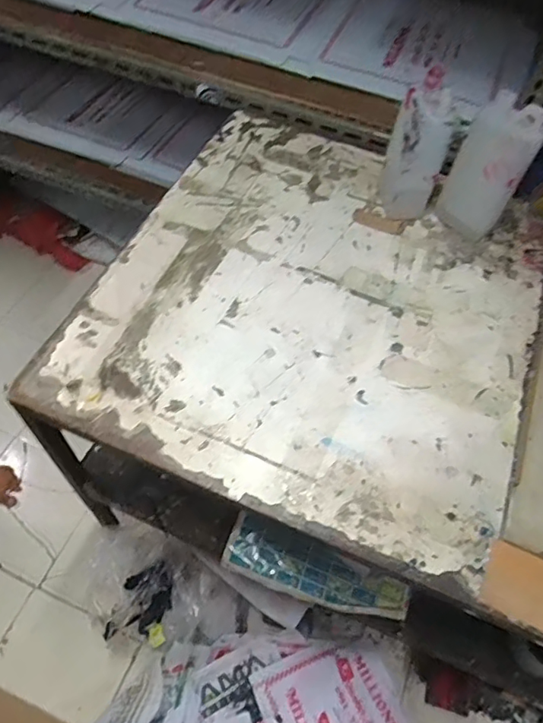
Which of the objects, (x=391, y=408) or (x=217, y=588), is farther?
(x=217, y=588)

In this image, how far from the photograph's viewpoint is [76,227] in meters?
1.69

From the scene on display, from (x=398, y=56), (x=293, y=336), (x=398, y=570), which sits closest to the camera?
(x=398, y=570)

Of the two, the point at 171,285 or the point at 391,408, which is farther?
the point at 171,285

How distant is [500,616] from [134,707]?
31.43 inches

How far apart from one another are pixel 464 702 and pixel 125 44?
1575mm

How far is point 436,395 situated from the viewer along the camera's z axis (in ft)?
2.33

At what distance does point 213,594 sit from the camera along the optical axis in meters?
1.12

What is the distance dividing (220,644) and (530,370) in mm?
905

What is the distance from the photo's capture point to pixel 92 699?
3.702ft

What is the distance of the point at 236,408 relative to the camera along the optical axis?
0.69 meters

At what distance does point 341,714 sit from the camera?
1.15m

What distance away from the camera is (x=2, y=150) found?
1.46 metres

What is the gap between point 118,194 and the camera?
4.455 ft

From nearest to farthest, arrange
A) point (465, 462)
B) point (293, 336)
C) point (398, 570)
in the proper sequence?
point (398, 570) < point (465, 462) < point (293, 336)

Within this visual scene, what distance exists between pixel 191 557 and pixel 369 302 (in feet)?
2.31

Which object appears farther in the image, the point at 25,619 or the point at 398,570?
the point at 25,619

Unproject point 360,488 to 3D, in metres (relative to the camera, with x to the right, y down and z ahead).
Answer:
(0.110, 0.157, 0.639)

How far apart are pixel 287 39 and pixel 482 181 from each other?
0.53 m

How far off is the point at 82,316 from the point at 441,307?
53.2cm

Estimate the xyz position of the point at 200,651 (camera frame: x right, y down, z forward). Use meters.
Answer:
(-0.159, 0.649, 1.157)

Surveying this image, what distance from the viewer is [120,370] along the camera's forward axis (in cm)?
70.4

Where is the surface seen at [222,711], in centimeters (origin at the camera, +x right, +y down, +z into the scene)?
(-10.7, 76.8, 113.2)
